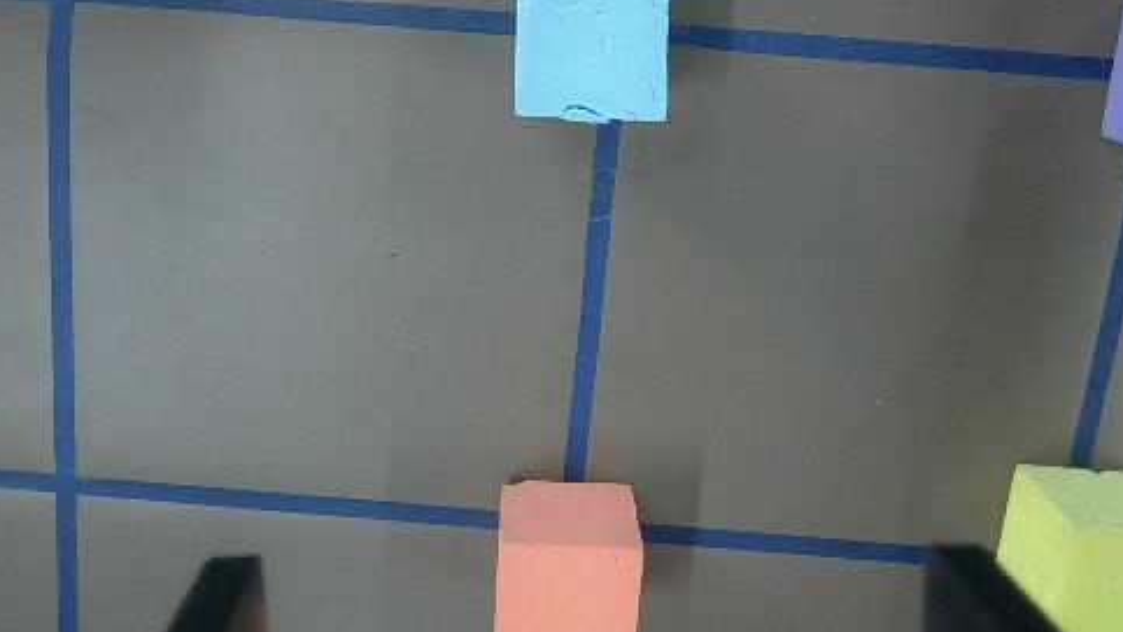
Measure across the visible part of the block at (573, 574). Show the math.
Physical size ≈ 6.2 cm
Edges: (496, 572), (640, 577)
Apparent size = √((640 - 496)² + (577 - 572)²) = 144 px
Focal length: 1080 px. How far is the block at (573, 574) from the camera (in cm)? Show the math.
Depth = focal length × physical size / apparent size = 1080 × 6.2 / 144 = 46.5 cm
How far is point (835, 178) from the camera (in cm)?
48.3
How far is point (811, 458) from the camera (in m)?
0.51
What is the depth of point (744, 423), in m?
0.51
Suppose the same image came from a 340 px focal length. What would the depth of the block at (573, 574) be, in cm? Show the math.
Depth = focal length × physical size / apparent size = 340 × 6.2 / 144 = 14.6 cm
